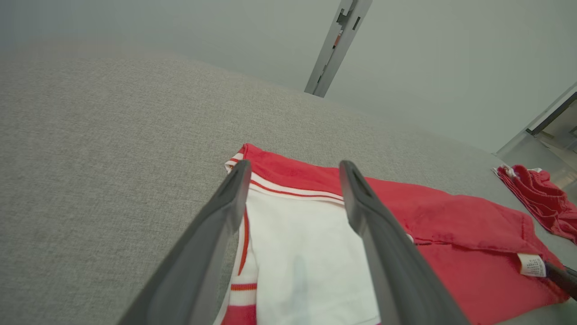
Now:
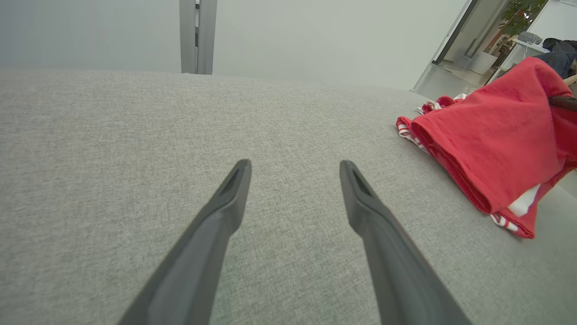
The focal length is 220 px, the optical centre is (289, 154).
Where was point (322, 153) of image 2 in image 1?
[417, 173]
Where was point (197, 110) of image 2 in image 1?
[345, 127]
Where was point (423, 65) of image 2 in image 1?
[514, 132]
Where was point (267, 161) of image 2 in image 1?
[386, 167]
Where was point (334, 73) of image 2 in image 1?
[421, 120]
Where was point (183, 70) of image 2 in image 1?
[304, 91]
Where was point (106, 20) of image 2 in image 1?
[271, 48]
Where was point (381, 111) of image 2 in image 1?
[461, 161]
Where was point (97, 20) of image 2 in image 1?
[266, 47]
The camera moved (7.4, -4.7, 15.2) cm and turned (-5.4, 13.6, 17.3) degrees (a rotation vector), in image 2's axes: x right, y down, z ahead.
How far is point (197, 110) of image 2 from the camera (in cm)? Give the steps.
In image 1: (345, 127)
Lens distortion: small
Corrected for the turn = (345, 127) rotated by (5.4, -13.6, -17.3) degrees = (279, 99)
Disparity in x = 279 - 197 = 82 px
Pixels from centre = 279 - 289 = -10 px
Depth = (focal length * move right - pixels from centre * move ahead) / disparity = (220 * 7.4 - (-10) * 15.2) / 82 = (1628 - (-152)) / 82 = 1780 / 82 = 21.7 cm
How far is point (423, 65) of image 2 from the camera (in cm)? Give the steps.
In image 1: (514, 132)
Lens distortion: too large to triangulate
Estimated depth: about 98.3 cm
